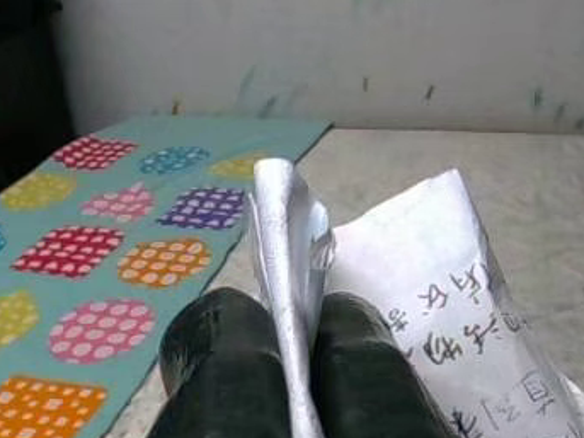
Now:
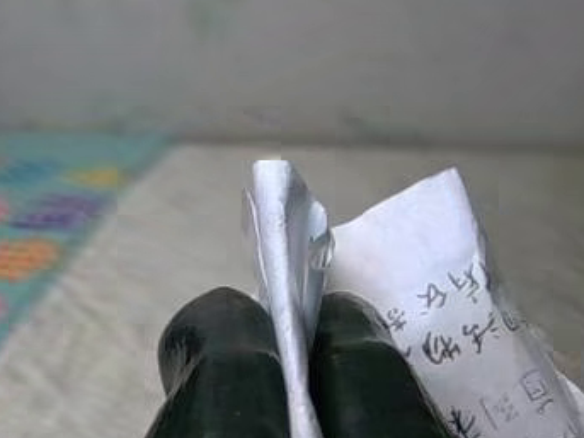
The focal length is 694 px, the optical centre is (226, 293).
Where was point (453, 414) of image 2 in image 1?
moved
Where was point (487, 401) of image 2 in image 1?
moved
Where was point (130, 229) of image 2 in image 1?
hidden
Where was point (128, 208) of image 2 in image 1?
hidden
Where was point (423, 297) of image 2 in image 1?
moved
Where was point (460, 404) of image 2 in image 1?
moved
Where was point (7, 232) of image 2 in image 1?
[157, 230]
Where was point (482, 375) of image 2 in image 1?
moved
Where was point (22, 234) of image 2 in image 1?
[173, 232]
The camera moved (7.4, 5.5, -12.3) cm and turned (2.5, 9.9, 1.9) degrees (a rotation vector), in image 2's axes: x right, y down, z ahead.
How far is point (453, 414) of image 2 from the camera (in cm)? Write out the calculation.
Match in image 1: it moved, so can't triangulate
Depth ~ 10.8 cm
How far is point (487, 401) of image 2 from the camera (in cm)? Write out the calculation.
Match in image 1: it moved, so can't triangulate
Depth ~ 10.9 cm
